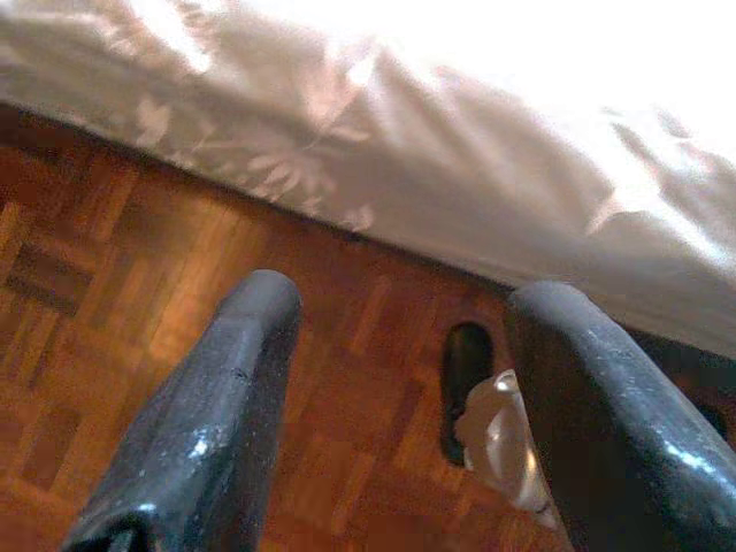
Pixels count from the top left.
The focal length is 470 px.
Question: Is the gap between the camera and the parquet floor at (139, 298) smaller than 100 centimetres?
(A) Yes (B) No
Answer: A

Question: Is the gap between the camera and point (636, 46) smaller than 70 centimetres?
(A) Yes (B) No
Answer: A

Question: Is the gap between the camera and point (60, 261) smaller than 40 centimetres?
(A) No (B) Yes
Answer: A

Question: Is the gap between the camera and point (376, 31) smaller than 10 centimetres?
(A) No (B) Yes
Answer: A

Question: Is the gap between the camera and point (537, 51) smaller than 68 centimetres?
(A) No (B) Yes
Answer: B

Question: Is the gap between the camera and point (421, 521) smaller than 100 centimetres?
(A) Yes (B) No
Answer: A

